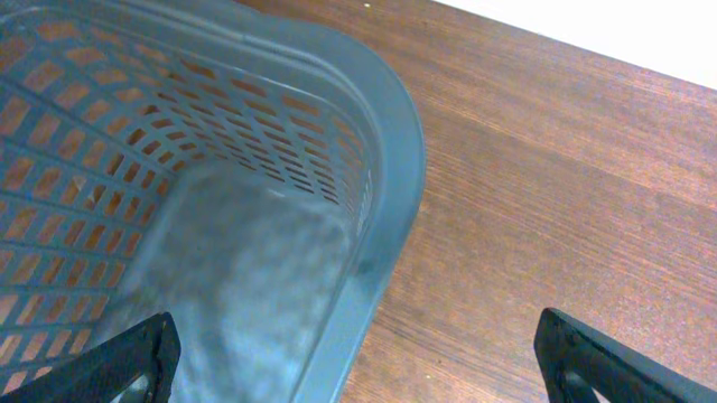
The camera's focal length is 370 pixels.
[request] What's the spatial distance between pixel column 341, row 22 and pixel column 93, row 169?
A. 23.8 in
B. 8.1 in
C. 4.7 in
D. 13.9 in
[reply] D.
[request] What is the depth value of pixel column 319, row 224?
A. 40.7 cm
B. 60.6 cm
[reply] A.
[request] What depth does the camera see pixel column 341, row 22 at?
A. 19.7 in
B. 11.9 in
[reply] A.
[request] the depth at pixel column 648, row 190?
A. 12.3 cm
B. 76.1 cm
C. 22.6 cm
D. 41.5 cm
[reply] D.
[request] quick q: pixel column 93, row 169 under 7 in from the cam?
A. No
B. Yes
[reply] A.
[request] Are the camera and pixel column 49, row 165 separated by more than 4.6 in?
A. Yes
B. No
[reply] A.
